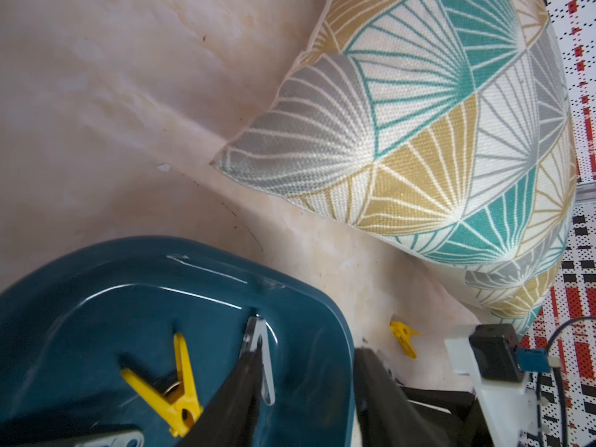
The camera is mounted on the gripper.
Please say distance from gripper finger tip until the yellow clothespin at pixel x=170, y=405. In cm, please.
About 8.8 cm straight-line.
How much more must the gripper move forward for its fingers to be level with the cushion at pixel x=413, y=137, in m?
Estimated 0.068 m.
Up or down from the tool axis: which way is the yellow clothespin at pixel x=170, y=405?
It's down.
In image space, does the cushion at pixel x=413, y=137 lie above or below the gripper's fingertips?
The cushion at pixel x=413, y=137 appears above the gripper's fingertips in the photo.
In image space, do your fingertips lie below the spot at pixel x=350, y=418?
No.
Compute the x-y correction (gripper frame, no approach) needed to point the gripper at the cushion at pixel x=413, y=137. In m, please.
Move the gripper 0.054 m to the right and 0.066 m up.
